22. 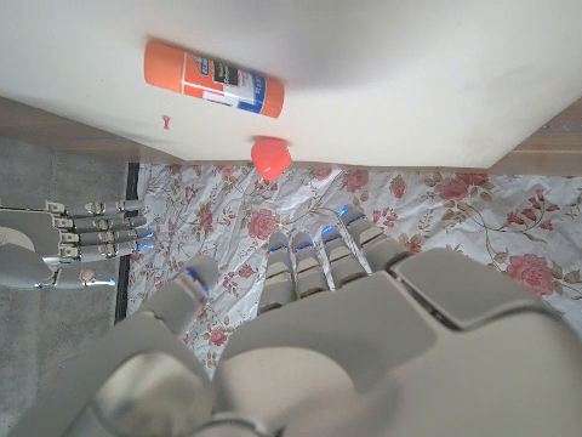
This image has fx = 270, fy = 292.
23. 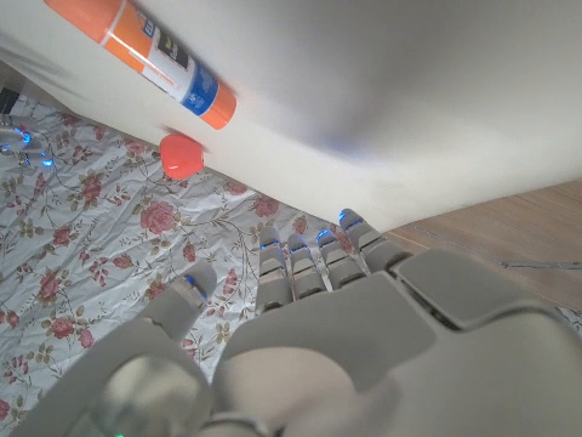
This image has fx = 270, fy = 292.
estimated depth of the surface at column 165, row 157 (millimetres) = 375
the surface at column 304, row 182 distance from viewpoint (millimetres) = 353
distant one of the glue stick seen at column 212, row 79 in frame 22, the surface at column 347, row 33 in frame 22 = glue stick seen at column 212, row 79 in frame 22
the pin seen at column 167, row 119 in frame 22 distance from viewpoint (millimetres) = 369
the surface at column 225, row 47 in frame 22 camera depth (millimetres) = 199
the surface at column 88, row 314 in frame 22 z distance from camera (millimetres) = 937
